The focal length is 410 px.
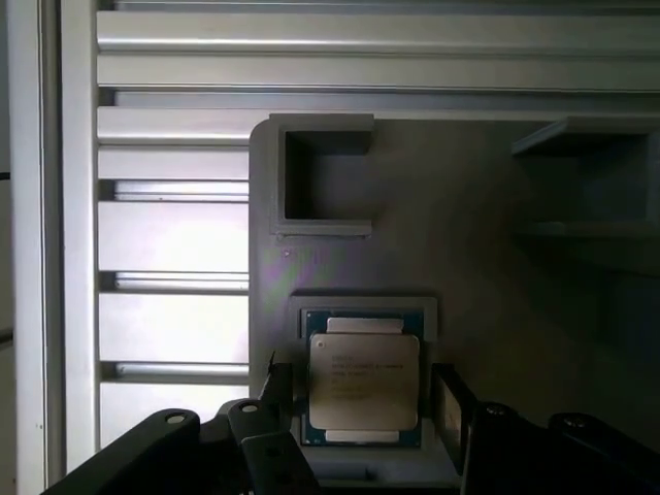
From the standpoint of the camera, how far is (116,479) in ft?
0.250

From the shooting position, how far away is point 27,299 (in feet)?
0.572

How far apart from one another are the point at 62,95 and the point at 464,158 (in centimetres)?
17.1

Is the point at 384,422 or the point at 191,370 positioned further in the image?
the point at 191,370

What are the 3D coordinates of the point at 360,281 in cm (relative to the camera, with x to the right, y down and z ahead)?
(1.2, 1.2, 16.7)

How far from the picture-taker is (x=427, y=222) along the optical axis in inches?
6.54

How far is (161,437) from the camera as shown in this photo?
0.297 feet

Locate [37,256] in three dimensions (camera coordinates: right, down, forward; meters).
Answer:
(-0.126, 0.002, 0.174)

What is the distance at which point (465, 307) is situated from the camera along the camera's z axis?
168 mm

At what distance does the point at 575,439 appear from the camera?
94 millimetres

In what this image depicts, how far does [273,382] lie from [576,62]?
0.178 metres

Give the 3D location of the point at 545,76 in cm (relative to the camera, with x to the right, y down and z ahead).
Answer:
(9.0, -7.4, 17.0)

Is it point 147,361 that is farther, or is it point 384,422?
point 147,361

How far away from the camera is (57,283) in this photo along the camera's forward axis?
0.178 m

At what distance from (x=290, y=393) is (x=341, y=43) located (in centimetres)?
14.1

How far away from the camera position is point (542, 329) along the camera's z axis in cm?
16.8

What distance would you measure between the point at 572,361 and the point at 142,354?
0.184 meters

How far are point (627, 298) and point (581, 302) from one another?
0.76 inches

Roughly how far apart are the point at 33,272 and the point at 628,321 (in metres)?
0.240

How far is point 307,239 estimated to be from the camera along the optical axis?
16.6cm
